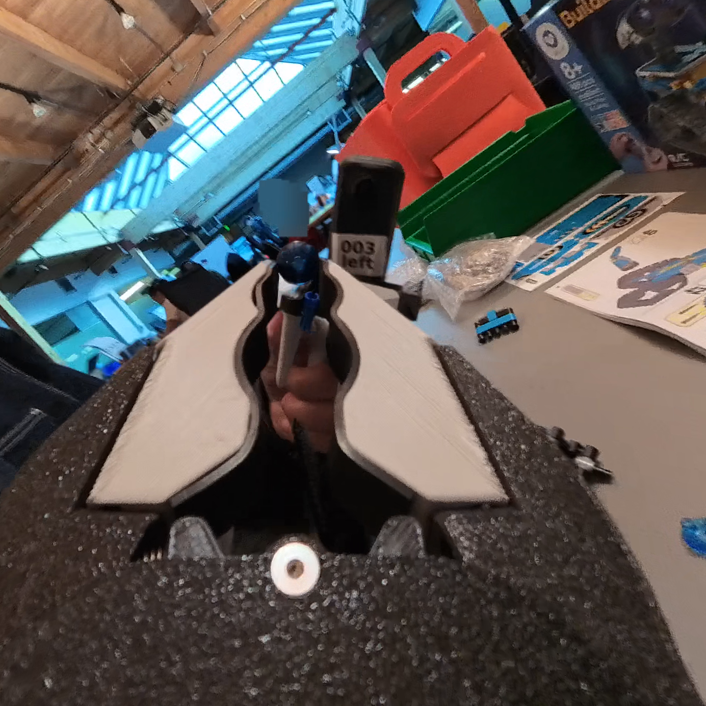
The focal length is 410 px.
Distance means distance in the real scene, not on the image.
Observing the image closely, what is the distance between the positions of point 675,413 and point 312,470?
0.204 m

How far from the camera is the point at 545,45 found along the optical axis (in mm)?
470

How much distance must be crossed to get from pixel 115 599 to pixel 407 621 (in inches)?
1.35

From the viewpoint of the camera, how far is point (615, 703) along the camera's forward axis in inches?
1.94

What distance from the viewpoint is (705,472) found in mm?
225

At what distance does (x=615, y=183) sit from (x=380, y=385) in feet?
2.003

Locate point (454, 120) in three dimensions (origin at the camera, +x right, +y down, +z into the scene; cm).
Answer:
(17.7, -42.4, 72.8)

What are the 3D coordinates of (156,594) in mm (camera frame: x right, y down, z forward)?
(-24, 29, 50)

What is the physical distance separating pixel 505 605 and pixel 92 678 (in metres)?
0.046

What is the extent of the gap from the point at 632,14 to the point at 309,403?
1.440 ft

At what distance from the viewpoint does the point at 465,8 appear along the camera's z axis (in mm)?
4354

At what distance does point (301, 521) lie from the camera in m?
0.309

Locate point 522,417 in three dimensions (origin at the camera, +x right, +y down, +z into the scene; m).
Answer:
(0.030, 0.011, 0.083)

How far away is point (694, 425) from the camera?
24.6cm

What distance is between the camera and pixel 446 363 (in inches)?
3.70

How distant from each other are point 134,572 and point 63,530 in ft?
0.053

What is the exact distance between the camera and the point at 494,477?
7.3 centimetres

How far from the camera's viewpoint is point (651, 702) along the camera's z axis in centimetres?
5.3
